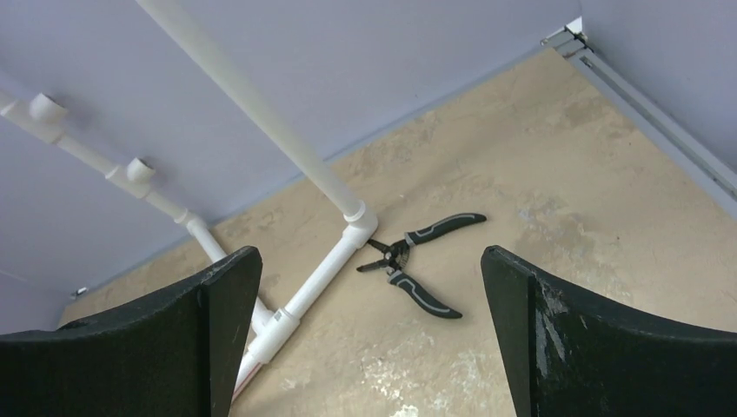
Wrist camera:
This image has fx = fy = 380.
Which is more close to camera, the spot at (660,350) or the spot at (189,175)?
the spot at (660,350)

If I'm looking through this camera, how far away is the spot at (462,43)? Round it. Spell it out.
fifty-eight centimetres

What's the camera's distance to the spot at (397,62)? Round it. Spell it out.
fifty-eight centimetres

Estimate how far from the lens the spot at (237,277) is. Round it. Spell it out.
twelve centimetres

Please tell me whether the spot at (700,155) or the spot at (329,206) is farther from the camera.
the spot at (329,206)

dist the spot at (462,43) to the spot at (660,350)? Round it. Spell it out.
sixty centimetres

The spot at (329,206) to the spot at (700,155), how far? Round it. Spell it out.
forty-six centimetres

